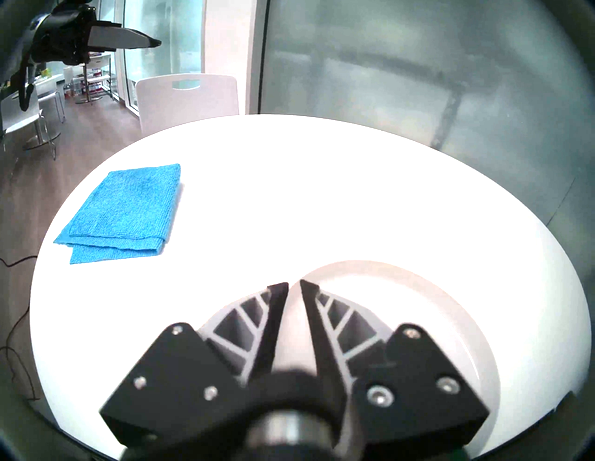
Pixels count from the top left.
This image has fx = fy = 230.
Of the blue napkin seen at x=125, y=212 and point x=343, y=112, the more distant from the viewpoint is point x=343, y=112.
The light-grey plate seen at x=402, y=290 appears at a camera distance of 21.2 cm.
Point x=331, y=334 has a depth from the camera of 7.2 cm.
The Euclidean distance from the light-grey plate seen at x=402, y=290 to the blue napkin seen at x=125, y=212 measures 31.1 cm.
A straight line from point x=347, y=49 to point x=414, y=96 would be 32.7 cm long.
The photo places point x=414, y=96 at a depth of 72.1 cm.
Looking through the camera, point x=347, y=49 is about 80.1 cm away.
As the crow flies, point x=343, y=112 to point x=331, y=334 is 102.4 cm.
